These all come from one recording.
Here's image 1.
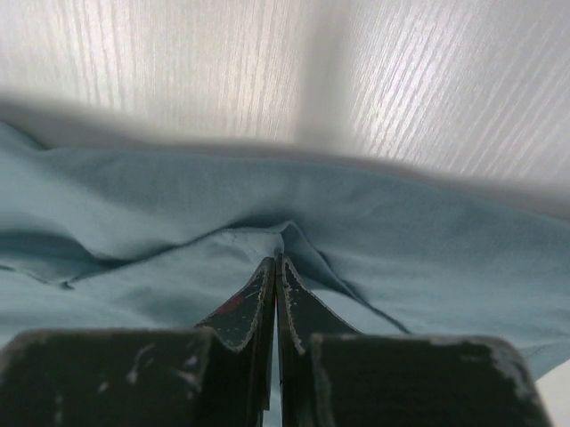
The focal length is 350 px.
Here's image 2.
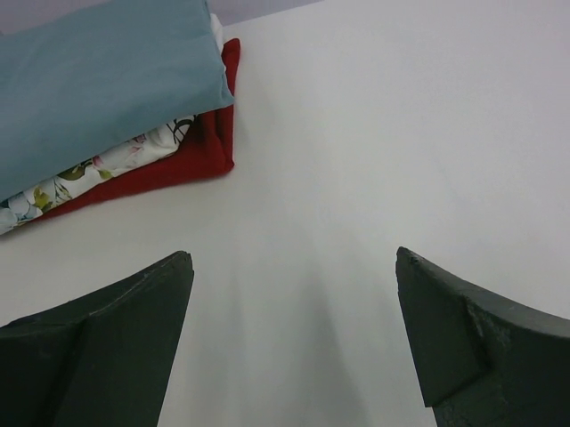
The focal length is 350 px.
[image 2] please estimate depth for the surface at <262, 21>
0.452 m
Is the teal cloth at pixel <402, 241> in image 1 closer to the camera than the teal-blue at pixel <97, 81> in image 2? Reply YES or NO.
YES
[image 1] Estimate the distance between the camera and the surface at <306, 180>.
0.145 m
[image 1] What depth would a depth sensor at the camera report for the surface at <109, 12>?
0.124 m
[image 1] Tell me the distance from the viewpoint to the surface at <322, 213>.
0.151 m
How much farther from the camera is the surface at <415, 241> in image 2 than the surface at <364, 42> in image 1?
0.117 m
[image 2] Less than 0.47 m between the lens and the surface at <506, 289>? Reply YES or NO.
YES
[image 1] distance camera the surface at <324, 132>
0.141 m
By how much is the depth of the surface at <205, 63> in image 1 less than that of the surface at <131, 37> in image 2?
0.187 m
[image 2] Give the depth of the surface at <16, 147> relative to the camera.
0.257 m
